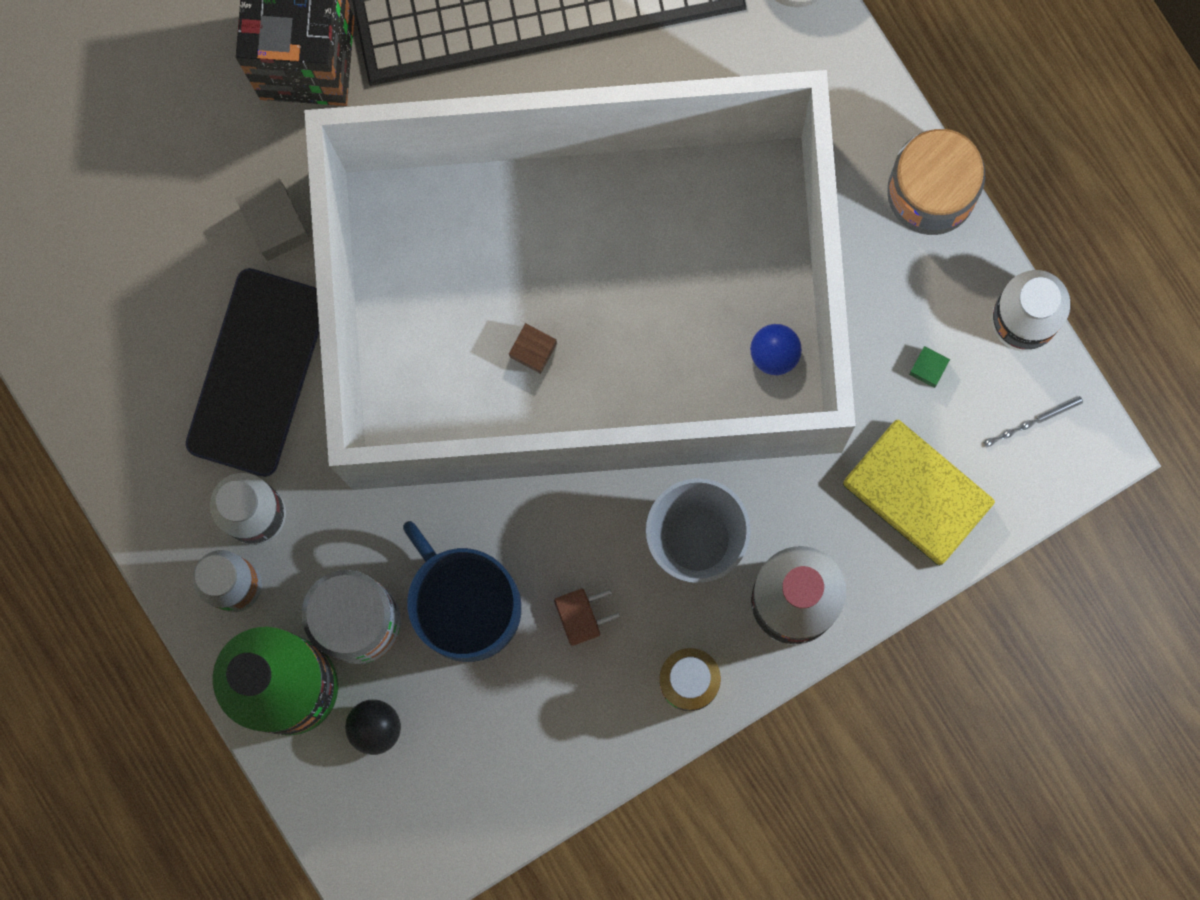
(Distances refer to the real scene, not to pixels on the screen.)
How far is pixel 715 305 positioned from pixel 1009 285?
0.781 feet

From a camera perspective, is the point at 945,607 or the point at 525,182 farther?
the point at 945,607

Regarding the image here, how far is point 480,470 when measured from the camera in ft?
9.638

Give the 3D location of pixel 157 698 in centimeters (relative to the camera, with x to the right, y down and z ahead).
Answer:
(-41.4, 23.3, 364.9)

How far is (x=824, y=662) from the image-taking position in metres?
3.008

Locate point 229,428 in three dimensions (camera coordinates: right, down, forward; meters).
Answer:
(-0.287, -0.017, 3.024)

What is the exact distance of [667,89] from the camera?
111.32 inches

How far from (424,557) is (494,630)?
0.330ft

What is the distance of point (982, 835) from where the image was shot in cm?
362.4

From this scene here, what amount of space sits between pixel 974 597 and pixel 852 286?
26.86 inches

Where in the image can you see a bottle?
(227,581)

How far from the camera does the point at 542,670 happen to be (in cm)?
301.2

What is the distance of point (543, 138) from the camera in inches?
116.42

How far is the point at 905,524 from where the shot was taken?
298.7 cm

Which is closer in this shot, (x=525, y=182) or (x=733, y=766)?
(x=525, y=182)

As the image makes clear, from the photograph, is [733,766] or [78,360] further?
[733,766]

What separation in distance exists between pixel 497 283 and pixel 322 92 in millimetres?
201

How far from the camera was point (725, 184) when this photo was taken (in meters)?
3.040
